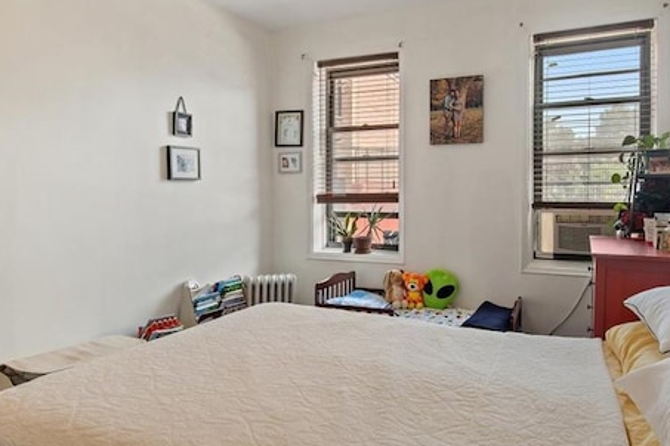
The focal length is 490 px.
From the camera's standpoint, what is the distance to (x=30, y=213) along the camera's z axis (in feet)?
8.43

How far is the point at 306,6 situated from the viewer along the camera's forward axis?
12.5ft

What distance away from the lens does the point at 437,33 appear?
374 centimetres

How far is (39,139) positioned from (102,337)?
3.84 ft

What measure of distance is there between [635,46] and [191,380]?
3472 mm

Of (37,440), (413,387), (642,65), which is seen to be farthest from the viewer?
(642,65)

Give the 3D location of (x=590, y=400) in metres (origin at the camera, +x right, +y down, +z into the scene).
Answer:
(0.66, 0.46, 1.29)

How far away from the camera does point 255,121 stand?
4.20 m

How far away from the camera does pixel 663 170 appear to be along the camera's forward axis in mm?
2746

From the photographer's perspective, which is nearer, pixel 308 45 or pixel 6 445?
pixel 6 445

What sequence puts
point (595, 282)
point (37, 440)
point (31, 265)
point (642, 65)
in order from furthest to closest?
point (642, 65), point (31, 265), point (595, 282), point (37, 440)

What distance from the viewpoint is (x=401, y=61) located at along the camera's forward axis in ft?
12.7

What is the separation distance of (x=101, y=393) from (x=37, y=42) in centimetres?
206

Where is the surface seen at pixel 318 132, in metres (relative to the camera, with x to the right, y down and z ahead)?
(-0.14, -0.80, 4.29)

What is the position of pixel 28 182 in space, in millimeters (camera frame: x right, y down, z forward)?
(-1590, -214, 2557)

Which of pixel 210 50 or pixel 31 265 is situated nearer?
pixel 31 265

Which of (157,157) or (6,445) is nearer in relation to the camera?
(6,445)

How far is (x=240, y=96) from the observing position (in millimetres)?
4029

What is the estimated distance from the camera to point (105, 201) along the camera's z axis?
2968mm

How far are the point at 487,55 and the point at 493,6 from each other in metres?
0.35

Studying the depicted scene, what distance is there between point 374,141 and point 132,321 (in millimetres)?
2323

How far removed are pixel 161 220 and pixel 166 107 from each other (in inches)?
30.7

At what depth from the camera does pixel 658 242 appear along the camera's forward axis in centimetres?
230
